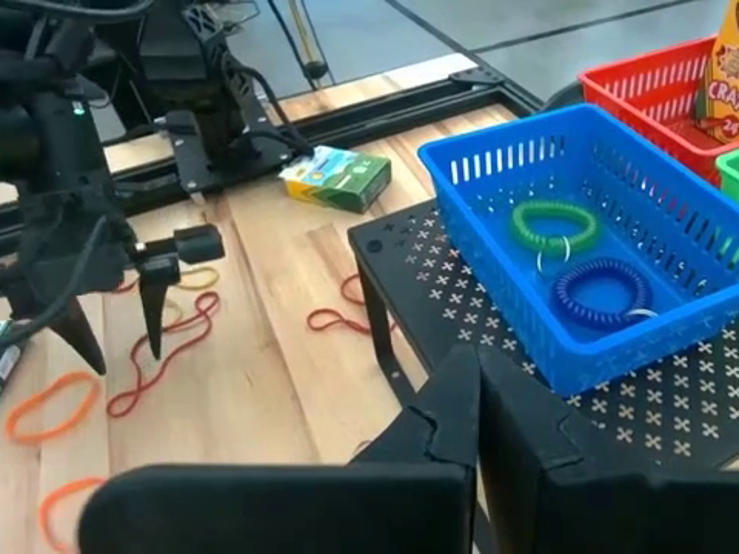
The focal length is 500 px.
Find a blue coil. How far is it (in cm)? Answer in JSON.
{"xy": [604, 268], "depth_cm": 26.3}
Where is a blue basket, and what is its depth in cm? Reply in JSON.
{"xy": [567, 154], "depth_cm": 30.1}
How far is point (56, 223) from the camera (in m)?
0.316
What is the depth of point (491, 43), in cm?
301.0
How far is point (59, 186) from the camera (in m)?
0.320
